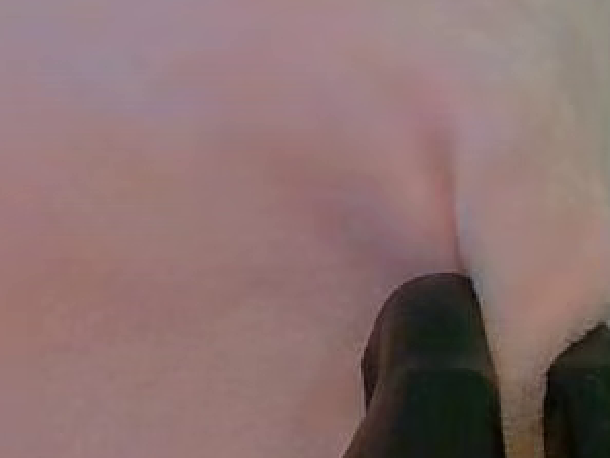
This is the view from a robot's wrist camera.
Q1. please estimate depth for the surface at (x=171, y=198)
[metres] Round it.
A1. 0.12

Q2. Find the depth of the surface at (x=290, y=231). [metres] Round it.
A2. 0.11

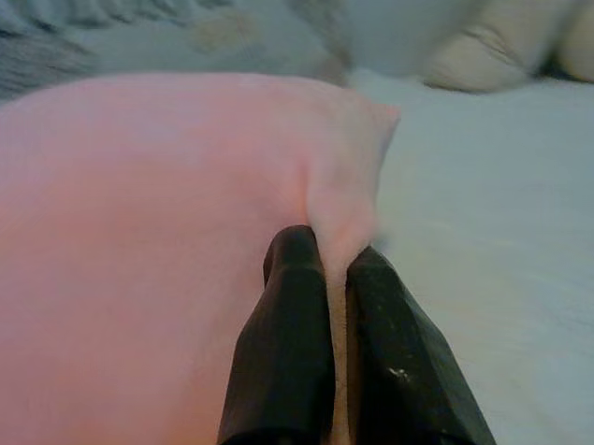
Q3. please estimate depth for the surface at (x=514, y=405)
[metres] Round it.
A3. 0.27

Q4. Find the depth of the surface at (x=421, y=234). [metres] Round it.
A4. 0.45

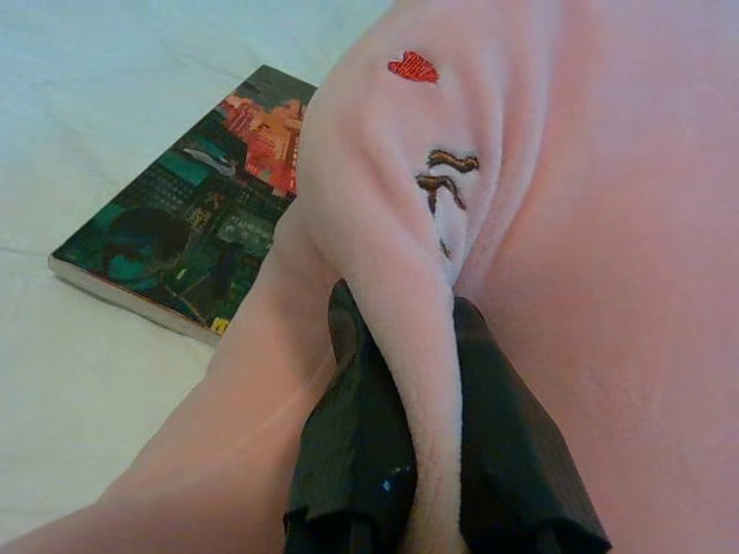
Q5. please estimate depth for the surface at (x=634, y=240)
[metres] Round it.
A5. 0.09

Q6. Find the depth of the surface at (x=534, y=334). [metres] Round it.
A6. 0.09

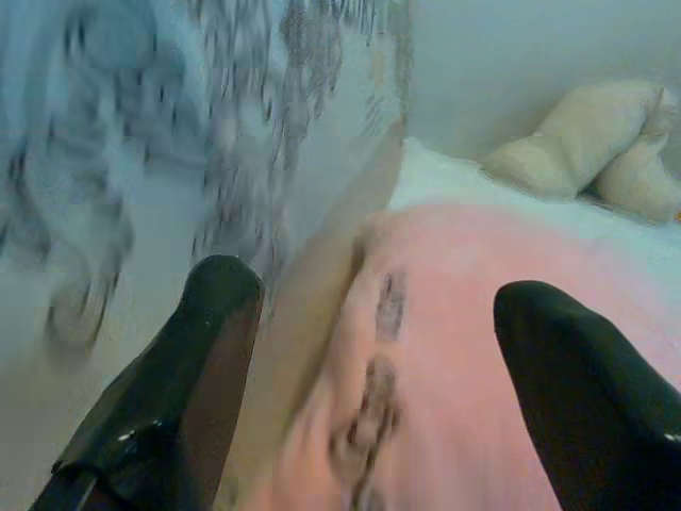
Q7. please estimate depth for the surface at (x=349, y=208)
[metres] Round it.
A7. 0.47

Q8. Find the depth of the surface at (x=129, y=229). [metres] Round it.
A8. 0.12

